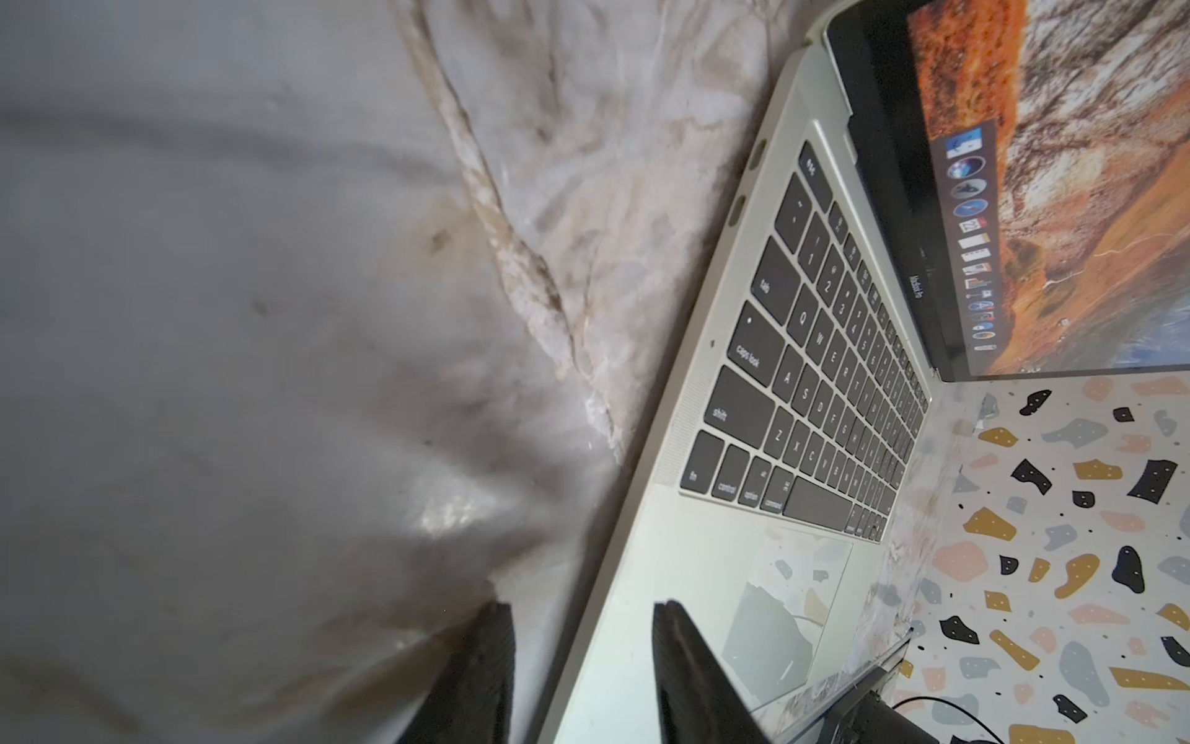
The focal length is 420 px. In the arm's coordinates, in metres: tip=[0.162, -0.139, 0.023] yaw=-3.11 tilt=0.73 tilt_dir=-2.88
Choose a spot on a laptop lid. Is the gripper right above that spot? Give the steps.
Laptop lid: pixel (1031, 160)
Going straight down, the gripper lands at: (551, 587)
Error right in the image ≈ 0.157 m
Error up in the image ≈ 0.100 m
Image right, in the arm's axes = (cos(yaw), sin(yaw)) = (cos(-3.11), sin(-3.11)) = (-1.000, -0.032)
Image up, in the arm's axes = (-sin(yaw), cos(yaw)) = (0.032, -1.000)
Move = error right · image right + error up · image up = 0.157 · (-1.000, -0.032) + 0.100 · (0.032, -1.000) = (-0.154, -0.105) m
New position = tip + move = (0.162, -0.139) + (-0.154, -0.105) = (0.008, -0.244) m
Length of the move = √((-0.154)² + (-0.105)²) = 0.186 m
Lined up (within 0.02 m)? 0.186 ≥ 0.02, so no
